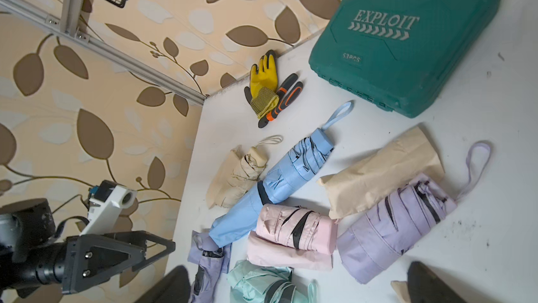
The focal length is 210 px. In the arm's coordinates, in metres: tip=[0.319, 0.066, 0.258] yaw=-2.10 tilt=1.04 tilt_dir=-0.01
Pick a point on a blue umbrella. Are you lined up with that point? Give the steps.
Blue umbrella: at (303, 161)
Where the gripper would land if lowered vertically: (420, 261)
Error right in the picture ~ -0.159 m
Error up in the picture ~ 0.154 m
Picture right, in the arm's axes = (cos(yaw), sin(yaw)) = (cos(-2.10), sin(-2.10)) = (-0.505, -0.863)
Picture up, in the arm's axes = (-sin(yaw), cos(yaw)) = (0.863, -0.505)
Move = error right * picture right + error up * picture up = -0.159 * (-0.505, -0.863) + 0.154 * (0.863, -0.505) = (0.213, 0.059) m
Goal = tip + move = (0.319, 0.066) + (0.213, 0.059) = (0.532, 0.125) m
Distance to move = sqrt(0.213**2 + 0.059**2) = 0.221 m
Lined up (within 0.02 m)? 0.221 >= 0.02, so no
